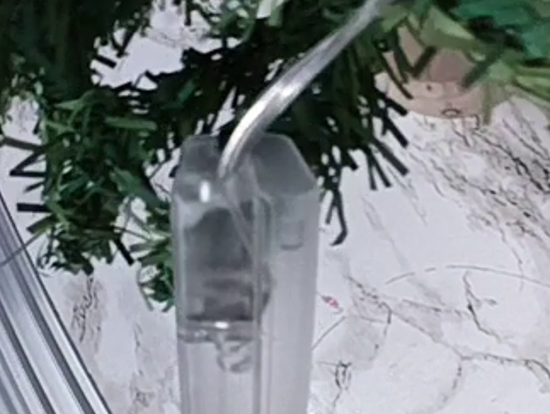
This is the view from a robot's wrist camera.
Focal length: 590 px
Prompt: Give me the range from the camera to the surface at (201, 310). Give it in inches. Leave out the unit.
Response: 2.8

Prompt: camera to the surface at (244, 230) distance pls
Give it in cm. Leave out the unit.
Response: 6.9

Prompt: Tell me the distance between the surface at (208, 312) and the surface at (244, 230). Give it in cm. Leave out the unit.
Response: 1.1

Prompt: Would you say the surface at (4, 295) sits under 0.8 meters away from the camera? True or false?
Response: true

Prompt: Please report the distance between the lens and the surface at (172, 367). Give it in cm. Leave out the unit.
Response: 31.2

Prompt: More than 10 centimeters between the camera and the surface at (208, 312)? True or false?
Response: false

